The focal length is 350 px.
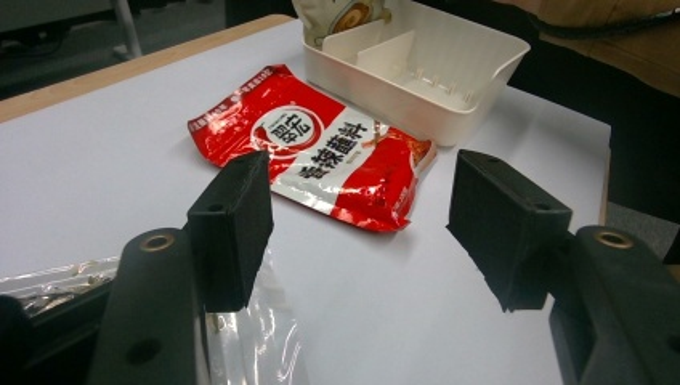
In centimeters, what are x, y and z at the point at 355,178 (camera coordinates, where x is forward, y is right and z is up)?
(29.5, 1.3, 1.2)

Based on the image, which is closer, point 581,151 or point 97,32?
point 581,151

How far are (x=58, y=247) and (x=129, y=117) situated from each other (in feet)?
0.526

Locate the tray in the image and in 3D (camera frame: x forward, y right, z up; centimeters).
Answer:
(449, 66), at (44.7, 14.2, 16.3)

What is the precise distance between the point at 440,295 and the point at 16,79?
1.977 meters

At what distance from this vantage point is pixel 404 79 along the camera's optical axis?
0.477 metres

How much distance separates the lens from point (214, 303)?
3.23 inches

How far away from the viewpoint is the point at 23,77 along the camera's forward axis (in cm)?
148.7

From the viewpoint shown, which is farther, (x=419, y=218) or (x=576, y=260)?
(x=419, y=218)

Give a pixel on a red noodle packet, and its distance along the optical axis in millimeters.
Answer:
(321, 153), 334 millimeters

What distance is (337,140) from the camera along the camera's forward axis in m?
0.353

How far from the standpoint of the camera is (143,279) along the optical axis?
6.3 centimetres

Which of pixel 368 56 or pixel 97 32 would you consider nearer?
pixel 368 56

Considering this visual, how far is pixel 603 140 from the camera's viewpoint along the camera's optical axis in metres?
0.443

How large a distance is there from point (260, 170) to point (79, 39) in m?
2.281

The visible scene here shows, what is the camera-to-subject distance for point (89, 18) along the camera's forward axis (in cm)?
171.6

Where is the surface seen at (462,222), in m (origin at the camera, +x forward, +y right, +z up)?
(0.105, 0.037, -0.009)

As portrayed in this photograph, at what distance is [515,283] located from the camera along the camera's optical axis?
83 mm

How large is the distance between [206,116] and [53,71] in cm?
175.4
